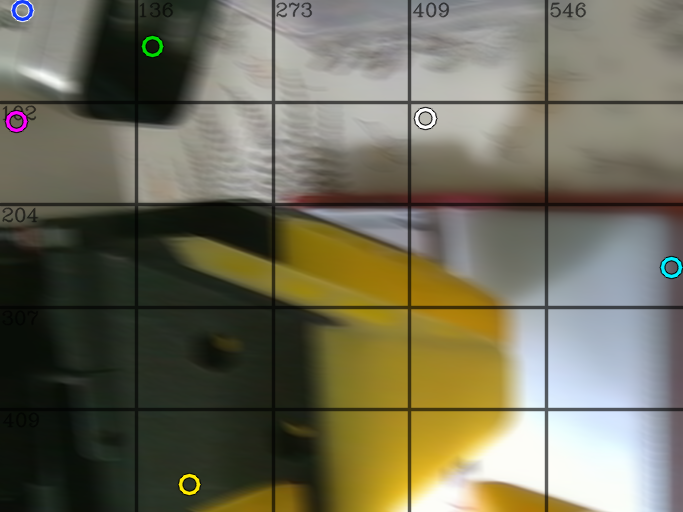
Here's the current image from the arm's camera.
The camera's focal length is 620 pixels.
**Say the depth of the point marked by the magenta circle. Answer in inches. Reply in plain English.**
The point marked by the magenta circle sits about 5.2 inches away.

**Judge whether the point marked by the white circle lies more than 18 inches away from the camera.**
no

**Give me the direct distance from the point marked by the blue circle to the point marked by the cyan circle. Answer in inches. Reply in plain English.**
The distance is about 5.4 inches.

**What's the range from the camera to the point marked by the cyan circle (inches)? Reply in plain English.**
Close to 5.1 inches.

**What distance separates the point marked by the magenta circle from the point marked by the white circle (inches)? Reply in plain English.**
About 4.2 inches apart.

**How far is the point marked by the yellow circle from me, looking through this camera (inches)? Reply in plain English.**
Its depth is about 3.9 inches.

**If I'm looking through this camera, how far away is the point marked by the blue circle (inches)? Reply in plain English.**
Depth: 4.6 inches.

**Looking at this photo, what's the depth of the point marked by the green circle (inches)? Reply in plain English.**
It's roughly 5.2 inches from the lens.

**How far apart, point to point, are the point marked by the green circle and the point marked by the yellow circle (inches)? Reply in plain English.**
They're about 3.4 inches apart.

